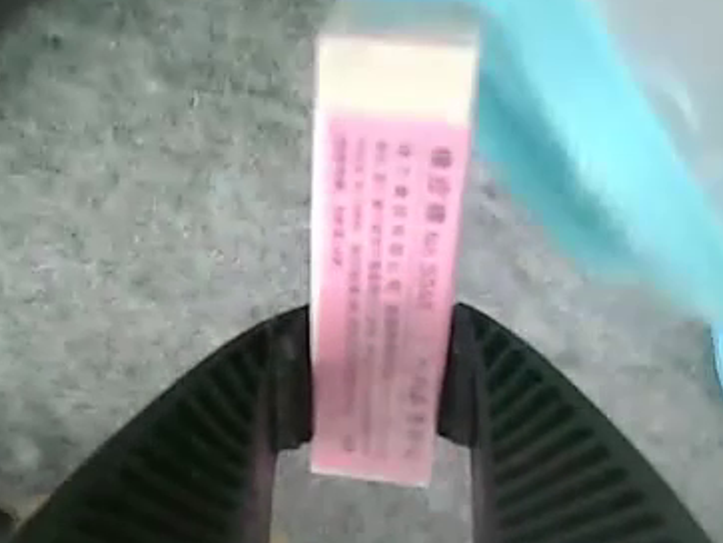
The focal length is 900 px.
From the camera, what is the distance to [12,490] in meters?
0.257

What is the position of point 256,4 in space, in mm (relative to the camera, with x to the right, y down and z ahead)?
(-22, -55, 184)

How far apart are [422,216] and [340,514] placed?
162 millimetres

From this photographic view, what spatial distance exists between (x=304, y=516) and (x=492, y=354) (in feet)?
0.480

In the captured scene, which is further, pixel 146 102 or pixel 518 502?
pixel 146 102

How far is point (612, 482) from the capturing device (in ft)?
0.322

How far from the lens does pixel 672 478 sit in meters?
0.240

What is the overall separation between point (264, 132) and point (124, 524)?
119 mm

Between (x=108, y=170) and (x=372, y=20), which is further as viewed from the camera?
(x=108, y=170)

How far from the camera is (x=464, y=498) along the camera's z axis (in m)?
0.247

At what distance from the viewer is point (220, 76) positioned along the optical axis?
192mm

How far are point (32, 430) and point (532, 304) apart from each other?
0.437ft

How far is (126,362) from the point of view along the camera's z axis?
233 mm

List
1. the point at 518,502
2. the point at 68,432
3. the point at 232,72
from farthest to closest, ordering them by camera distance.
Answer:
the point at 68,432
the point at 232,72
the point at 518,502

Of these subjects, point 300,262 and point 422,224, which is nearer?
point 422,224

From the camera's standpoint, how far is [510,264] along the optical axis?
210 mm

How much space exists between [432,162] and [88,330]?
146 millimetres

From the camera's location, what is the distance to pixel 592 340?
0.219 m

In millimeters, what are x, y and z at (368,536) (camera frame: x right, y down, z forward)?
(2, 73, 257)

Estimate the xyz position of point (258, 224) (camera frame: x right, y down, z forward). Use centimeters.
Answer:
(-2.4, -1.1, 21.0)

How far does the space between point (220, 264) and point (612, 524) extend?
139 millimetres

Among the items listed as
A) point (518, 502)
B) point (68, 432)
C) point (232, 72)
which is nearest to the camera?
point (518, 502)

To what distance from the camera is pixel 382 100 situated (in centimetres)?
10.2
